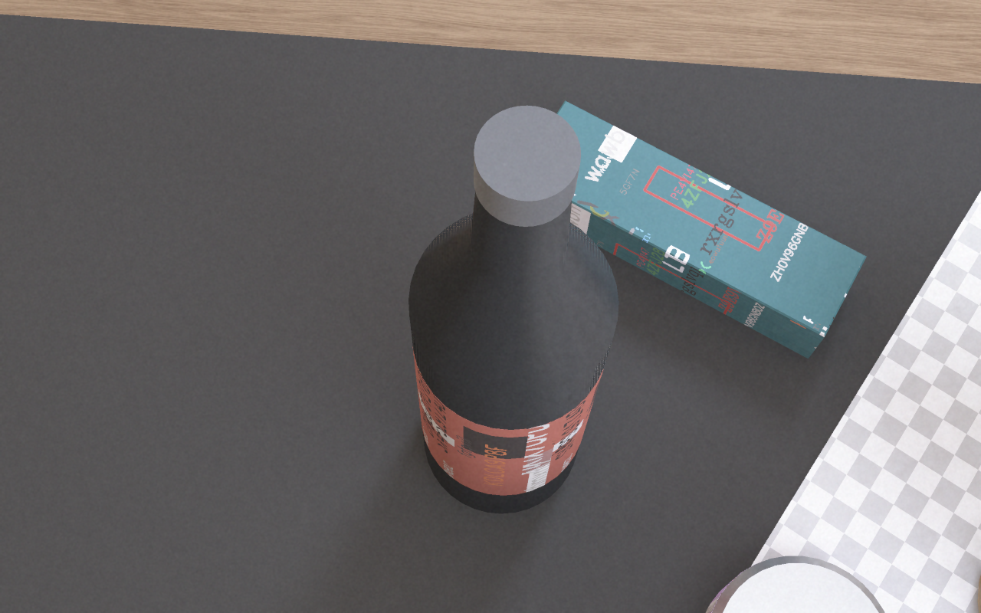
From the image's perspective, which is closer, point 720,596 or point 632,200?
point 720,596

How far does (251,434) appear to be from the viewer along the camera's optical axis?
64.8cm

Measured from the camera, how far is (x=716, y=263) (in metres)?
0.647

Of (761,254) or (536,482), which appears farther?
(761,254)

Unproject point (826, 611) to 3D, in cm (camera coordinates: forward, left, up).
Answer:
(58.6, -15.0, -13.6)

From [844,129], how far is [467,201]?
209 millimetres

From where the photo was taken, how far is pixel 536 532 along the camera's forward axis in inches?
24.90

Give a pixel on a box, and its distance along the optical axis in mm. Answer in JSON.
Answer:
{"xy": [707, 237], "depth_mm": 652}

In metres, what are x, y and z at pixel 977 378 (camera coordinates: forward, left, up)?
(0.664, -0.245, -0.036)

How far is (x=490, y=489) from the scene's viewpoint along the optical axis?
58.9 centimetres

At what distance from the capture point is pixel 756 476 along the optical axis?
64.4 cm

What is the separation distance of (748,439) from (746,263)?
87 mm

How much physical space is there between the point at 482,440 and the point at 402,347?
0.521 ft

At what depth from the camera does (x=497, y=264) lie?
409mm

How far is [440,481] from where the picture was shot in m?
0.634

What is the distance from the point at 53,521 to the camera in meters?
0.631

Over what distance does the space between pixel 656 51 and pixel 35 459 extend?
3.829ft
